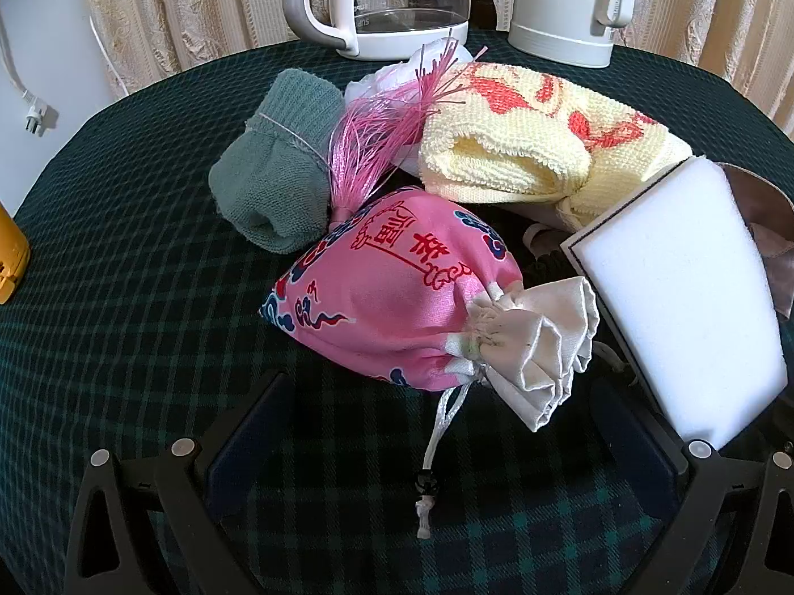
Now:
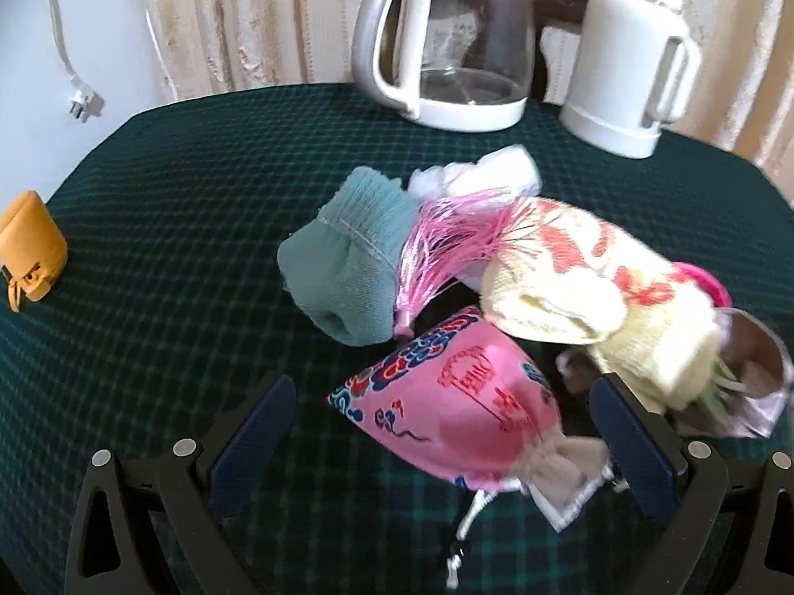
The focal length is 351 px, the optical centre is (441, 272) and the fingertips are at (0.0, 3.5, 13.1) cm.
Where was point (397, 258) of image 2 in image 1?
[326, 149]
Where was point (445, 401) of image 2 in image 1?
[357, 265]
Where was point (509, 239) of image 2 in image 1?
[437, 95]
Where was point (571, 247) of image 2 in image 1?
[511, 92]
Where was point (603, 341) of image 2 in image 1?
[571, 195]
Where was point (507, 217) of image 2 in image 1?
[435, 78]
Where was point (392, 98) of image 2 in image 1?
[328, 35]
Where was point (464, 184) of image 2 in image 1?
[395, 78]
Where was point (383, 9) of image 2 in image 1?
out of view
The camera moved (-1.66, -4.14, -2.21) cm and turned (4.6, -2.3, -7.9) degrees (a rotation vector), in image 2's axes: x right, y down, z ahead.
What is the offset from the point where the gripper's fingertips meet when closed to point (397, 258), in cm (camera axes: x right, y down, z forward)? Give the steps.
Same point in image 1: (326, 149)
Lens distortion: too large to triangulate
Depth by eye ≈ 16.9 cm
Right of the camera = (x - centre x) · depth / focal length = (397 - 441) · 16.9 / 351 = -2.1 cm
Down from the camera = (y - centre y) · depth / focal length = (258 - 272) · 16.9 / 351 = -0.7 cm
Offset = (right, down, depth) - fingertips = (-2.1, -0.7, 16.9) - (0.0, 3.5, 13.1) = (-2.1, -4.2, 3.8) cm
Between the fingers? no
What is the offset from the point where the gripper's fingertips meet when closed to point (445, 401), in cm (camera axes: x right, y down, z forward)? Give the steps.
Same point in image 1: (357, 265)
Lens distortion: small
With the camera's turn undone = (357, 265) rotated by (-4.6, 2.3, 7.9) degrees = (372, 283)
Shift in y = 283 - 401 = -118 px
Pixels from centre = 283 - 272 = 11 px
Depth = (focal length · move down - pixels from centre · move ahead) / shift = (351 · (-4.14) - 11 · (-2.21)) / (-118) = (-1453.14 - (-24.31)) / (-118) = -1428.83 / (-118) = 12.1 cm
Right of the camera ≈ 0.2 cm
Down from the camera ≈ 4.7 cm
Offset = (right, down, depth) - fingertips = (0.2, 4.7, 12.1) - (0.0, 3.5, 13.1) = (0.2, 1.2, -1.0) cm
Between the fingers? yes
